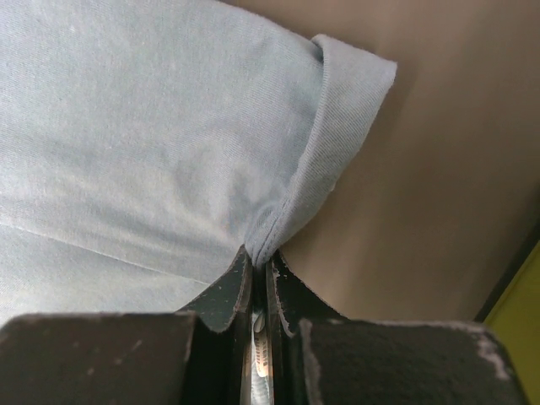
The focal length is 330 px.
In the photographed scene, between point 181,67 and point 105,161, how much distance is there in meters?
0.048

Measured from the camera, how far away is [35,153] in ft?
0.421

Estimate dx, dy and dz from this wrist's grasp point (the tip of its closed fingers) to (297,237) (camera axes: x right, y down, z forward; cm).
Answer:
(1.6, -0.6, -0.3)

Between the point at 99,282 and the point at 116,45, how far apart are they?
0.099 metres

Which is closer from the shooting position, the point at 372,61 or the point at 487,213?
the point at 372,61

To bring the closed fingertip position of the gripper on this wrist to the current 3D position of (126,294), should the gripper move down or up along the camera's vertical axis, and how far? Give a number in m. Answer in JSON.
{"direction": "down", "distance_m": 0.021}

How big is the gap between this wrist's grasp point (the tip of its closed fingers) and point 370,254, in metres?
0.050

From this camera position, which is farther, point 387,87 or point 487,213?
point 487,213

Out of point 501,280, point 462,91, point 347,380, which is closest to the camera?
point 347,380

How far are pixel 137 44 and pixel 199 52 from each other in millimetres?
22

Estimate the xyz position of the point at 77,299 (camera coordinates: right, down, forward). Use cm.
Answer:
(-8.9, 4.4, 15.1)

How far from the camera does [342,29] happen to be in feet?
0.385

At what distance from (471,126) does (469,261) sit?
0.206ft

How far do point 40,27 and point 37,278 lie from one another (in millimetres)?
104

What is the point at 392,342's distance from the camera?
0.033 m

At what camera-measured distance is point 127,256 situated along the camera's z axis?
14.3 centimetres

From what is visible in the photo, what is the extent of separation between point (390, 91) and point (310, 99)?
0.109 feet

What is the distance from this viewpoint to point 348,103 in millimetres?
106

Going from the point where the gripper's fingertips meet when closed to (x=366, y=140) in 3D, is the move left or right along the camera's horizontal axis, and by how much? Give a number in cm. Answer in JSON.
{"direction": "right", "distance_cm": 4.2}

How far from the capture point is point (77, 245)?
14.1cm

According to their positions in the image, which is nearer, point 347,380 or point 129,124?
point 347,380

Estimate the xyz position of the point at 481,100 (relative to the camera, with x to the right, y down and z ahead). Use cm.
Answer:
(8.2, -4.1, 12.7)

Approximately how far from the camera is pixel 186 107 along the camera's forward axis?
0.123 metres

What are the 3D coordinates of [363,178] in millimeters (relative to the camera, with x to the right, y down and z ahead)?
(39, -11, 137)

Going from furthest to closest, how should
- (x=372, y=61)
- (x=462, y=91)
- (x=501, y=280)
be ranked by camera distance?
1. (x=501, y=280)
2. (x=462, y=91)
3. (x=372, y=61)

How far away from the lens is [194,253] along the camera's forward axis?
5.57 inches

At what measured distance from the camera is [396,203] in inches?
5.58
